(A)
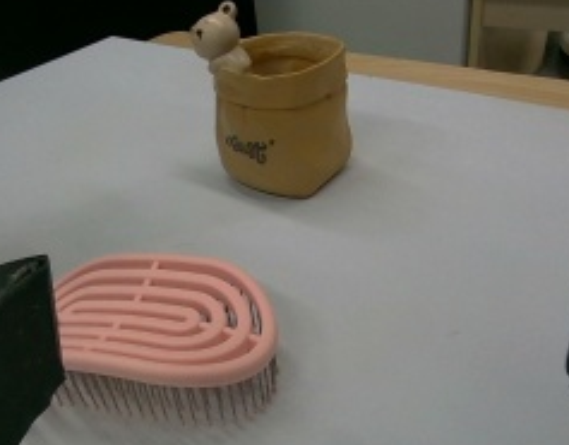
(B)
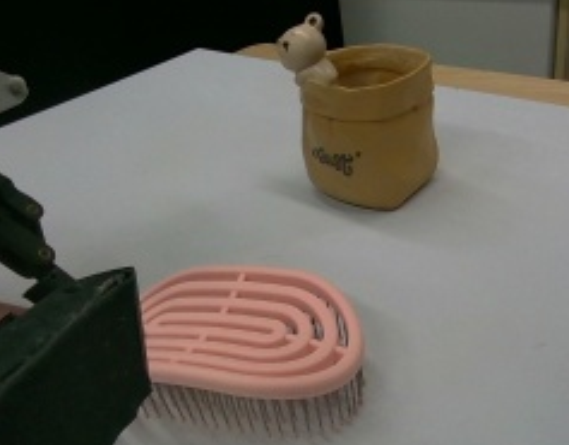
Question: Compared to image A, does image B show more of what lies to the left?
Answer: yes

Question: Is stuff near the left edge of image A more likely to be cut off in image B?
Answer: no

